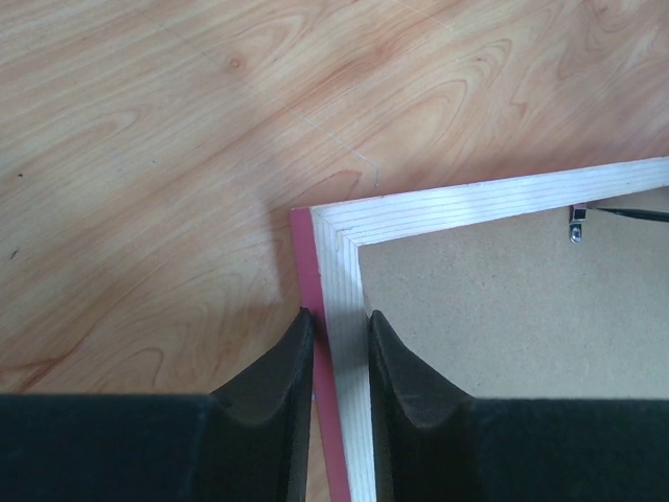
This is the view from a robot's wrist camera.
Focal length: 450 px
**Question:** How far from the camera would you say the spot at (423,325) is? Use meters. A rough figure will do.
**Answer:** 0.17

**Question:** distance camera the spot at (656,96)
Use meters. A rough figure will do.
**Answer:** 0.24

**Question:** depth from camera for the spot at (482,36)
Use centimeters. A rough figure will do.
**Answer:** 18

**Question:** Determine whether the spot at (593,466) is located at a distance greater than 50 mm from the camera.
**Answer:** no

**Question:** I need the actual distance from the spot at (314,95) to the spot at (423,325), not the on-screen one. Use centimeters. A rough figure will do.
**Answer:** 9

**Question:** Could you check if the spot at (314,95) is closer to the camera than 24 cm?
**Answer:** yes

